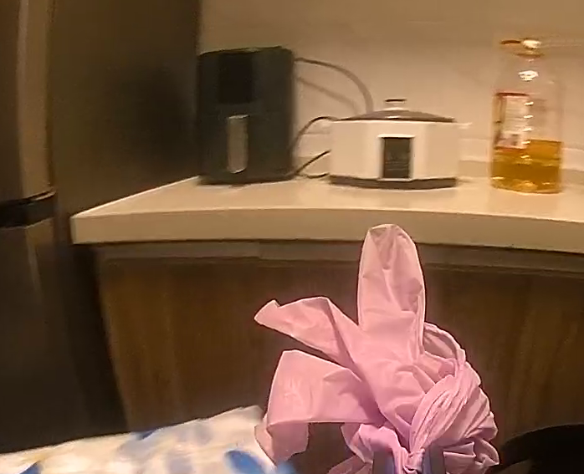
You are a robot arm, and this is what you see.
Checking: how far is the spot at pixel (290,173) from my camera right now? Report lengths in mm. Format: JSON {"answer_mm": 1176}
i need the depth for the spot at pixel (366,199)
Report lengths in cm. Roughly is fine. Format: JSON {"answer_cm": 86}
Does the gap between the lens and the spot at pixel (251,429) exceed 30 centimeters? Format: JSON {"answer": true}
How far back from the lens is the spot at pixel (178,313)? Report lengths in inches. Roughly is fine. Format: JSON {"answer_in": 35}
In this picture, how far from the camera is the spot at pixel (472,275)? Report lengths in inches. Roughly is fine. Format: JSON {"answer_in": 30}
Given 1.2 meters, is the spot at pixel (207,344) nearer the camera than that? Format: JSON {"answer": true}
